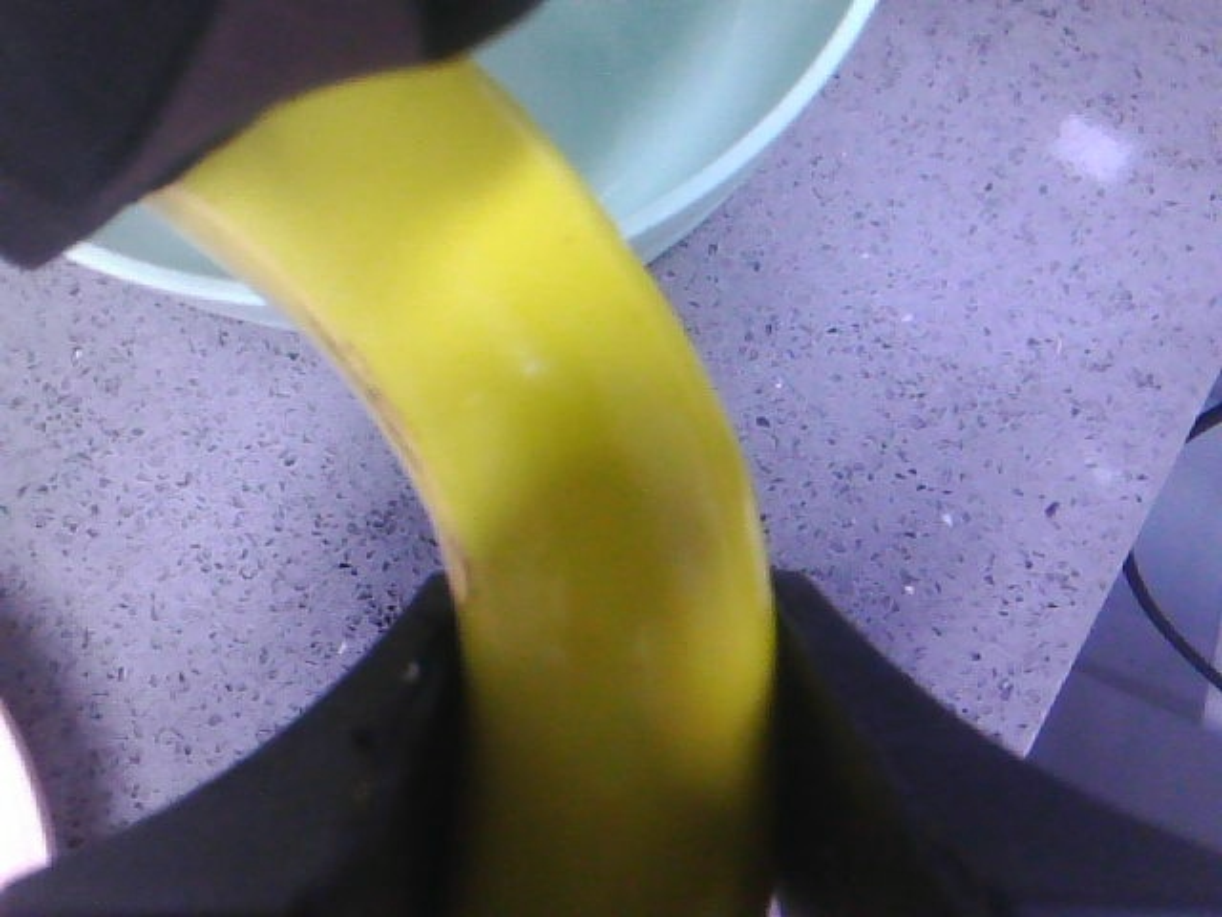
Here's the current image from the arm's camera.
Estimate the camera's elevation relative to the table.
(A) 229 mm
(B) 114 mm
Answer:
A
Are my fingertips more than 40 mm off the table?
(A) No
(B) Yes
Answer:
B
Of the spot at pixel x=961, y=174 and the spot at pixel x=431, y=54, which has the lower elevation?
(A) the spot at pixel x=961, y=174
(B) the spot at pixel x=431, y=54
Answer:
A
